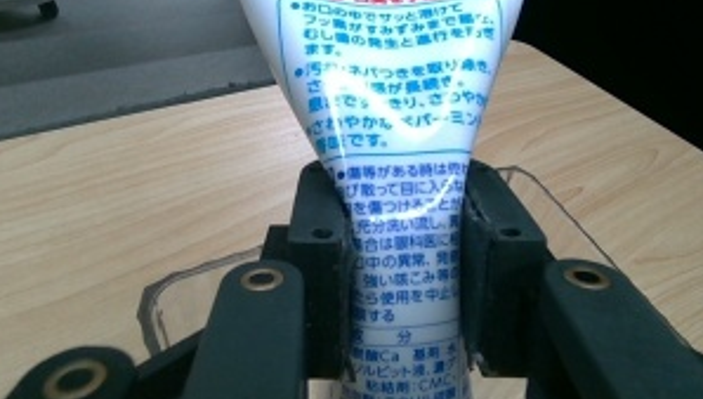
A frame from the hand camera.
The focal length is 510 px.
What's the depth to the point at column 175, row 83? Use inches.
54.1 in.
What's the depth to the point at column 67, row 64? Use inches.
53.9 in.
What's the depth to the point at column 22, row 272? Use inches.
9.1 in.
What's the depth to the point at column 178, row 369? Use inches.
2.7 in.
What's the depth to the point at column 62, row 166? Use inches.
11.2 in.
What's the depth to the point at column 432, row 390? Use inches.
3.5 in.
